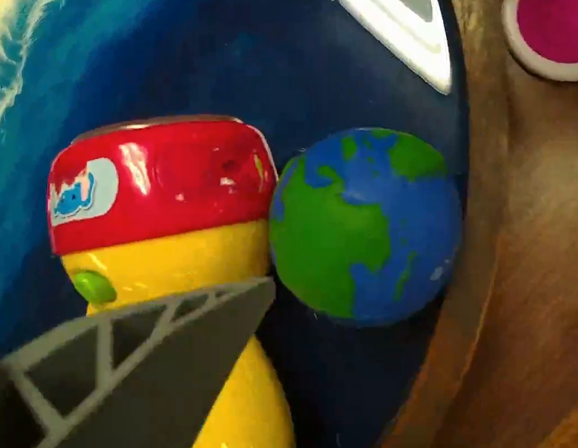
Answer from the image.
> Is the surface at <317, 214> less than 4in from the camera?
no
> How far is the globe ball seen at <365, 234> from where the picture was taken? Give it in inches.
6in
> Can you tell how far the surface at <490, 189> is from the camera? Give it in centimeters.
17cm
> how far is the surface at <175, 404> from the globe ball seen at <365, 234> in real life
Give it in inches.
3in
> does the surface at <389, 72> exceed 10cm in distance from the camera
yes
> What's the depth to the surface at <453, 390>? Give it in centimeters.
17cm
